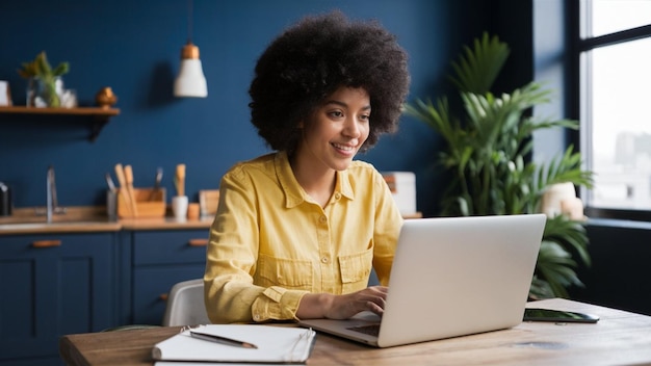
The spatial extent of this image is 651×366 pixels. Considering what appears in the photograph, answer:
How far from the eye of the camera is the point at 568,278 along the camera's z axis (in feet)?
14.6

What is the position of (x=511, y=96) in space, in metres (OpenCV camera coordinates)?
(1.13, -0.53, 5.01)

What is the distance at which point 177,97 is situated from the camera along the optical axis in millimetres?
4707

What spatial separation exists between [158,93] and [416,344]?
3464mm

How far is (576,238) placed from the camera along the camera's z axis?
4.41m

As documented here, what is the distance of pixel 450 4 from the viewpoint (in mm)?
5293

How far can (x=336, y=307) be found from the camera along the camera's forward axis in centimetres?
165

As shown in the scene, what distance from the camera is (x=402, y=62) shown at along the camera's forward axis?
219cm

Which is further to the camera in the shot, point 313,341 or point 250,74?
point 250,74

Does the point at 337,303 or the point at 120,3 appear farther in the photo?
the point at 120,3

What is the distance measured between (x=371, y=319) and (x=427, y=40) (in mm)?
3802

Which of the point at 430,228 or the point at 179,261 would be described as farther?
the point at 179,261

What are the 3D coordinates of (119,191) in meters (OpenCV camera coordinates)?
(-1.10, 0.05, 4.38)

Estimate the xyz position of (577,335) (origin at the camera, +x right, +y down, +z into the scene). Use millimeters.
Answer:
(487, 294, 1592)

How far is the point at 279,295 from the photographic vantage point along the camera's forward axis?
171 cm

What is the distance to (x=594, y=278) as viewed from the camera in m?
4.44

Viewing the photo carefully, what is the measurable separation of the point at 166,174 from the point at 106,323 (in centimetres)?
101

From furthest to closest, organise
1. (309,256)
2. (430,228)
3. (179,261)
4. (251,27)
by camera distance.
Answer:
(251,27) → (179,261) → (309,256) → (430,228)

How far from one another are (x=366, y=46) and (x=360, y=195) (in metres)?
0.39

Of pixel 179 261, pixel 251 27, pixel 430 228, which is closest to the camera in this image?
pixel 430 228

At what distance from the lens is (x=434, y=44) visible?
5262 millimetres

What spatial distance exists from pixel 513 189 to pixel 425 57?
3.96 feet

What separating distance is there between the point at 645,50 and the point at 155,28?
2.67 meters
